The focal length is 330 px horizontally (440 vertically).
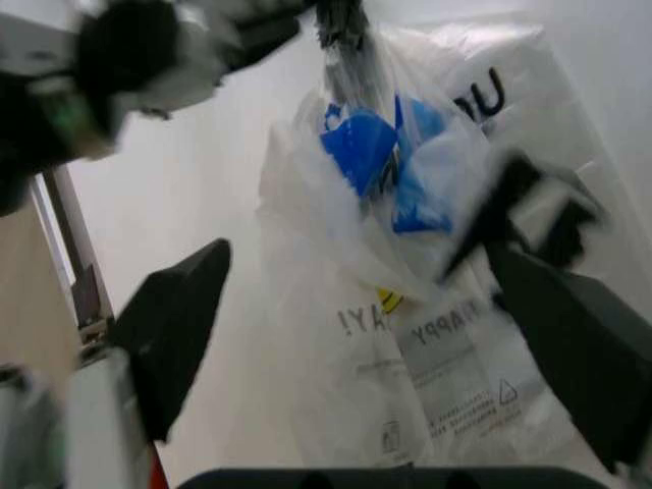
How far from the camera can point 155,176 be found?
645 mm

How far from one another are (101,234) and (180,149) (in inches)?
14.76

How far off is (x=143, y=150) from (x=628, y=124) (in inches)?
28.38

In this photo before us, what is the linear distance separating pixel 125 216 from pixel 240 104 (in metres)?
0.40

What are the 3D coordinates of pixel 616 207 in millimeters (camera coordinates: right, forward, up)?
(248, 277, 26)

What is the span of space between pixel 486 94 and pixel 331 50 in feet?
0.56

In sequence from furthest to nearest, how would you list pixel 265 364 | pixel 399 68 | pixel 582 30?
pixel 265 364, pixel 399 68, pixel 582 30

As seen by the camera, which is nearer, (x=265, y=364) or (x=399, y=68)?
(x=399, y=68)

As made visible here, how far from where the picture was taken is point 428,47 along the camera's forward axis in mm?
330

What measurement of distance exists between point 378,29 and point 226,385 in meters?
0.52

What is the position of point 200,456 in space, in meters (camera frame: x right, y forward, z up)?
(-0.268, 0.724, -0.343)

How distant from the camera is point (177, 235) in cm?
63.5

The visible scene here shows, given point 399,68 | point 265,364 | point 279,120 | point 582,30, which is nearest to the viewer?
point 582,30

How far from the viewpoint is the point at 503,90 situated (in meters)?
0.29

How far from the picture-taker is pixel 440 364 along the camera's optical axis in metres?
0.35

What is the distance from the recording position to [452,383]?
34.7cm

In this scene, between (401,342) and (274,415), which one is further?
(274,415)

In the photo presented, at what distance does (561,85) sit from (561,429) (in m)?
0.24

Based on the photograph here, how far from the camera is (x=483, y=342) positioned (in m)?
0.34

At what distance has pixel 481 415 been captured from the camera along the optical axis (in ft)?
1.10

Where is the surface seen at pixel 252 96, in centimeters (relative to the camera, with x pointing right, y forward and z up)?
(-10.3, 48.4, 16.6)

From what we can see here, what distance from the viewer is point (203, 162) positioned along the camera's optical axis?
56.4 cm

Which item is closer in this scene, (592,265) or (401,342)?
(592,265)
